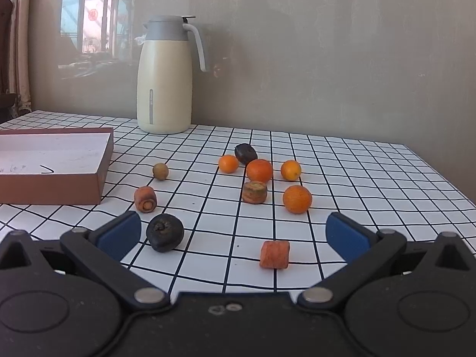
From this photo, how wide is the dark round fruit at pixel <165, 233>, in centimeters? 4.0
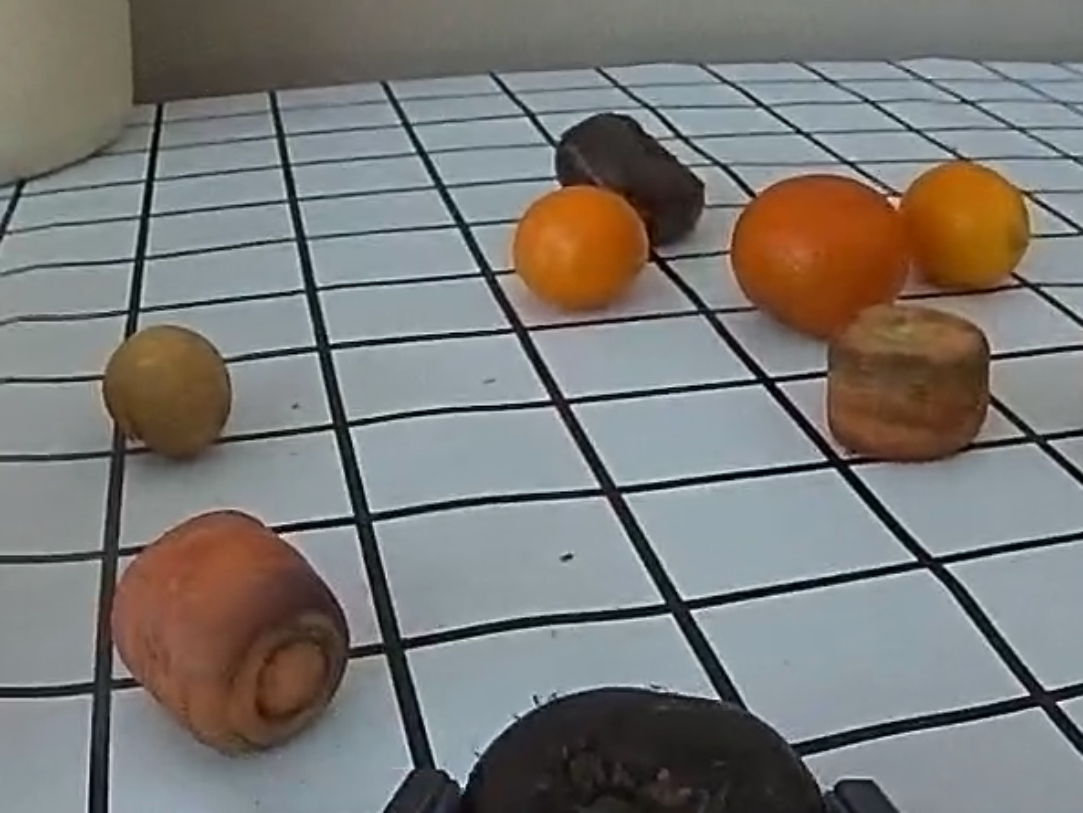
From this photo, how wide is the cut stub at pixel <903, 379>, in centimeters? 3.3
